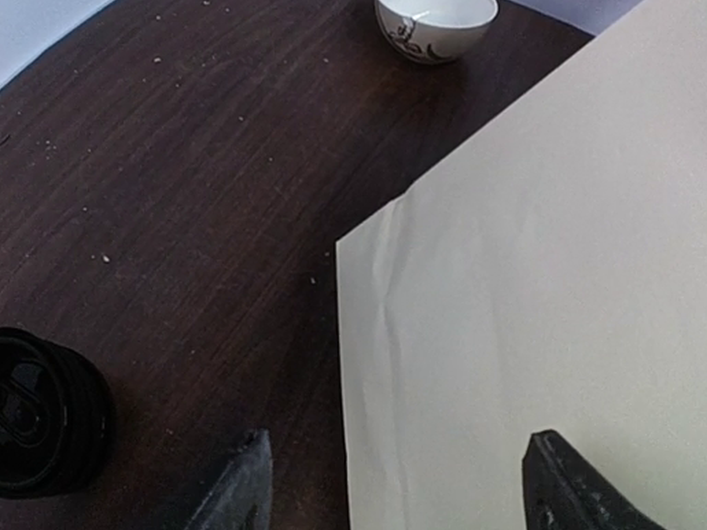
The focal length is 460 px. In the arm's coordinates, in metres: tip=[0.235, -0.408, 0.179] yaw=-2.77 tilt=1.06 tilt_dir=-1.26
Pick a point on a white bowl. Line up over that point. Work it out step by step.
White bowl: pixel (441, 3)
Going straight down, the gripper lands at: (367, 488)
Error right in the picture ≈ 0.055 m
Error up in the picture ≈ 0.425 m
Picture right, in the arm's axes = (cos(yaw), sin(yaw)) = (cos(-2.77), sin(-2.77)) = (-0.932, -0.363)
Picture up, in the arm's axes = (-sin(yaw), cos(yaw)) = (0.363, -0.932)
Move = error right × picture right + error up × picture up = 0.055 × (-0.932, -0.363) + 0.425 × (0.363, -0.932) = (0.103, -0.416) m
Goal = tip + move = (0.235, -0.408) + (0.103, -0.416) = (0.338, -0.824) m
Distance to move = √(0.103² + (-0.416)²) = 0.429 m
Lined up before the move (within 0.02 m)? 0.429 ≥ 0.02, so no
